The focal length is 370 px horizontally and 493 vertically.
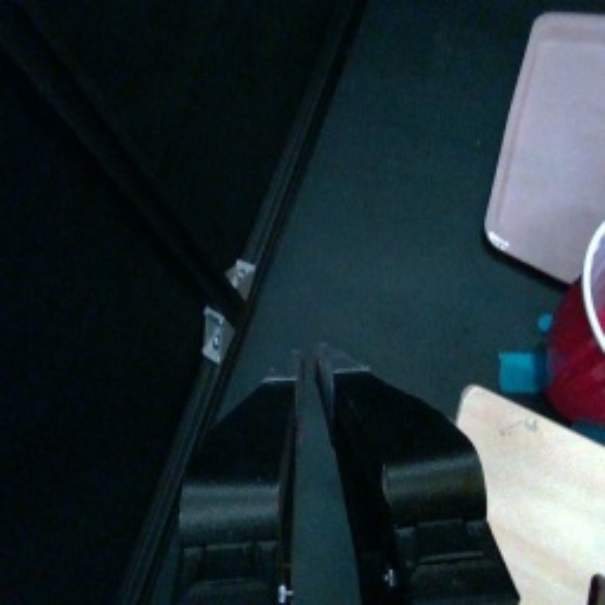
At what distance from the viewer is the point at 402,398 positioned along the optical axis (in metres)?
0.096

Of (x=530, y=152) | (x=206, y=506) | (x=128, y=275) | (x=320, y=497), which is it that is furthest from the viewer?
(x=530, y=152)

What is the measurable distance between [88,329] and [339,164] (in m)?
0.257

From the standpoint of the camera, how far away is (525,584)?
0.161m

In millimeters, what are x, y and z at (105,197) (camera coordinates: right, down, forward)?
(-113, -45, 210)

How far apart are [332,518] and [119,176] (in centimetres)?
23.3

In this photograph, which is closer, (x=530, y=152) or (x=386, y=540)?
(x=386, y=540)

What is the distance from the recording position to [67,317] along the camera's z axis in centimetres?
20.7

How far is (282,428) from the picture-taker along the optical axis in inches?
3.45

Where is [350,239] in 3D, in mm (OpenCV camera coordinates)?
(46, -45, 351)

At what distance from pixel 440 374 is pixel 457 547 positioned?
0.246 metres

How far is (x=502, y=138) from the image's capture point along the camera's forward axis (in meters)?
0.347

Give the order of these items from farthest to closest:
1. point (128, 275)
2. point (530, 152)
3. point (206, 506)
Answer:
point (530, 152), point (128, 275), point (206, 506)

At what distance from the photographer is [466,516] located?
0.234 ft

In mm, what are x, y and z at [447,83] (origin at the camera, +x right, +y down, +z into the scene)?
(149, -169, 376)

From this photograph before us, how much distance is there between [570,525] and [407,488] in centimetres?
14.4

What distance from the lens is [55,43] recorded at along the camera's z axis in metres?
0.160

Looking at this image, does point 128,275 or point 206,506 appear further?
point 128,275

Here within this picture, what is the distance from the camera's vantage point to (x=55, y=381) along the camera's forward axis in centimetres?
20.9

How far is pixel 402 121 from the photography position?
37.5cm

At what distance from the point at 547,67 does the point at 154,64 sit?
360 mm

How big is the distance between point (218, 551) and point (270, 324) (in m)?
0.276

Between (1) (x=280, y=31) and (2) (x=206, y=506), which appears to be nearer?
(2) (x=206, y=506)
